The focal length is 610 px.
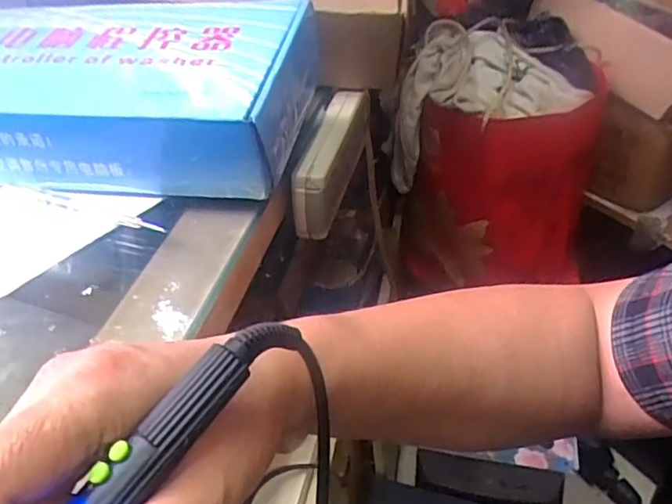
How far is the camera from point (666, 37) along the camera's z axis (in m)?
0.80

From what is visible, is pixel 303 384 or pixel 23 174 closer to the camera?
pixel 303 384

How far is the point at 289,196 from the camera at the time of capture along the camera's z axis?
48.4 centimetres

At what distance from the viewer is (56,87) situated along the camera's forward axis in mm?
474

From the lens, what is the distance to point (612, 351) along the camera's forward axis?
14.10 inches

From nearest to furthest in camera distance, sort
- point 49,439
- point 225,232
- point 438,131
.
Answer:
point 49,439 < point 225,232 < point 438,131

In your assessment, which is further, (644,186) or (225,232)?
(644,186)

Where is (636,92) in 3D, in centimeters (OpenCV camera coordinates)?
(40.9, -21.7, 82.8)

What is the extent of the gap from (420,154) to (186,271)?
0.55m

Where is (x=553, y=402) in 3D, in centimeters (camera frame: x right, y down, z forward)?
(12.6, 8.8, 35.4)

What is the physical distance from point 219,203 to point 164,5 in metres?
0.19

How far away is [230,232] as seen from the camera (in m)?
0.41

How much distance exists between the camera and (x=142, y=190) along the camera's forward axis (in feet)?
1.43

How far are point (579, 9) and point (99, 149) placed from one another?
27.68 inches

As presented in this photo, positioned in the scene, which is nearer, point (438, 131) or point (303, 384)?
point (303, 384)

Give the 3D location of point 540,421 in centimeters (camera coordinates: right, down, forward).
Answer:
(12.1, 10.0, 35.8)

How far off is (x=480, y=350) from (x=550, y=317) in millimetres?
64

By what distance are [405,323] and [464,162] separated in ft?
1.63

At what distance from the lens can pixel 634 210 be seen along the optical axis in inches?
36.64

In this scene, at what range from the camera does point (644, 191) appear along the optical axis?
0.91 meters

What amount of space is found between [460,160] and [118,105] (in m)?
0.44

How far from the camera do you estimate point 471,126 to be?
0.73 meters

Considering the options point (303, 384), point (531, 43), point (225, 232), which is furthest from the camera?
point (531, 43)
